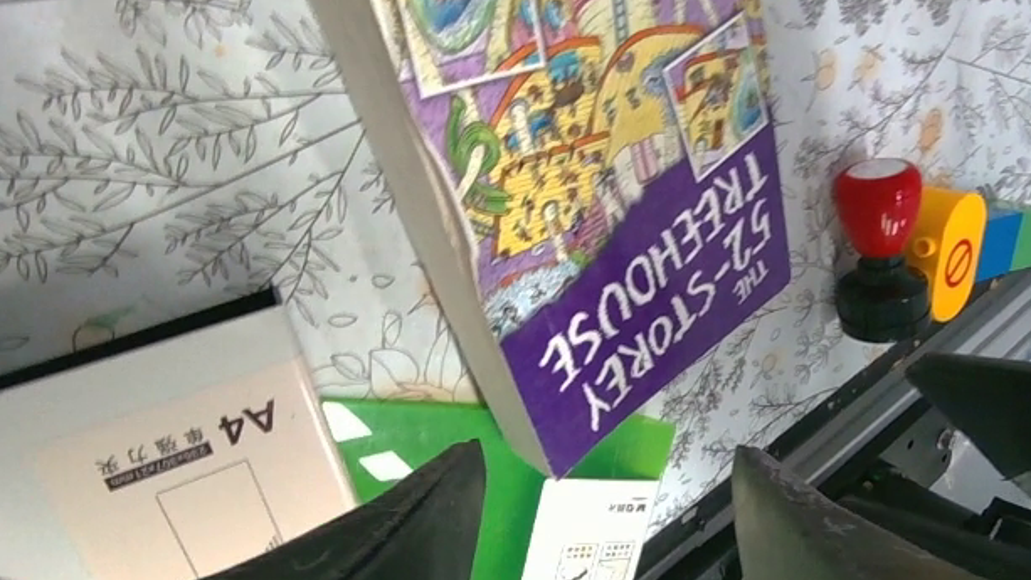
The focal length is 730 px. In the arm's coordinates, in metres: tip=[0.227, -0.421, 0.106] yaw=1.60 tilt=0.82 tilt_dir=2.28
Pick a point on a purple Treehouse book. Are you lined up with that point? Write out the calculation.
Purple Treehouse book: pixel (560, 71)
Spot straight below the gripper: (408, 339)
Error right in the image: about 0.038 m
Error up in the image: about 0.074 m
Image right, in the arm's axes = (cos(yaw), sin(yaw)) = (cos(1.60), sin(1.60)) = (-0.029, 1.000)
Image up, in the arm's axes = (-sin(yaw), cos(yaw)) = (-1.000, -0.029)
Move = error right * image right + error up * image up = 0.038 * (-0.029, 1.000) + 0.074 * (-1.000, -0.029) = (-0.075, 0.036) m
Goal = tip + move = (0.227, -0.421) + (-0.075, 0.036) = (0.152, -0.385) m
Length of the move = sqrt((-0.075)^2 + 0.036^2) = 0.083 m
Lined up (within 0.02 m)? 0.083 >= 0.02, so no
